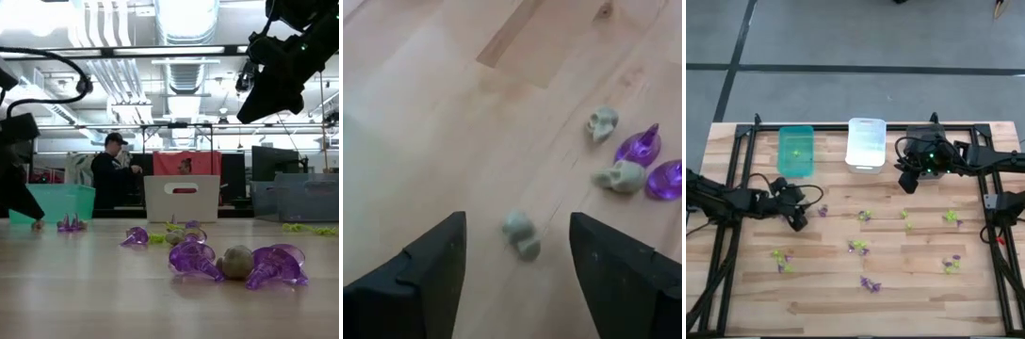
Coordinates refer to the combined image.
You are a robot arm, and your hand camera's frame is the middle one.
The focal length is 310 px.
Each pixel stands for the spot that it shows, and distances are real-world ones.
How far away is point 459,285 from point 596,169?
0.256 feet

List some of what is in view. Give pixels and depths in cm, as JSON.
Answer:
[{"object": "grey skull trinket", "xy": [521, 234], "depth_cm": 12.4}]

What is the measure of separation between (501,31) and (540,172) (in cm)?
9.2

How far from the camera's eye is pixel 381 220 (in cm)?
12.7

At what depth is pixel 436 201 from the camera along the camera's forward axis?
0.431 ft

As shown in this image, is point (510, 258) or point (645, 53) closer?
point (510, 258)

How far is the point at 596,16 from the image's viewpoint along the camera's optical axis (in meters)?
0.180

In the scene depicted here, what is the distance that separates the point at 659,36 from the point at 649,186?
9.2 cm

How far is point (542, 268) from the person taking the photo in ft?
0.390

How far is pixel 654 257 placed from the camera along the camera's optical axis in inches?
2.90

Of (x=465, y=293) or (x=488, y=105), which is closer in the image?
(x=465, y=293)

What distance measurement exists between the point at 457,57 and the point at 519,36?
0.037 m

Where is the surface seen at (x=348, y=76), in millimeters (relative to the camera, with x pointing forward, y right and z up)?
(163, -91, 52)

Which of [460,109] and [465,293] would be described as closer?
[465,293]

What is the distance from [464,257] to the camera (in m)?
0.096

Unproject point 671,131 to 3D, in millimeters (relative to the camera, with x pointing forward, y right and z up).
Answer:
(145, 73, 18)

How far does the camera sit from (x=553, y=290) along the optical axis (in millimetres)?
115

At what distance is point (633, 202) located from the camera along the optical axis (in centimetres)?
13.0
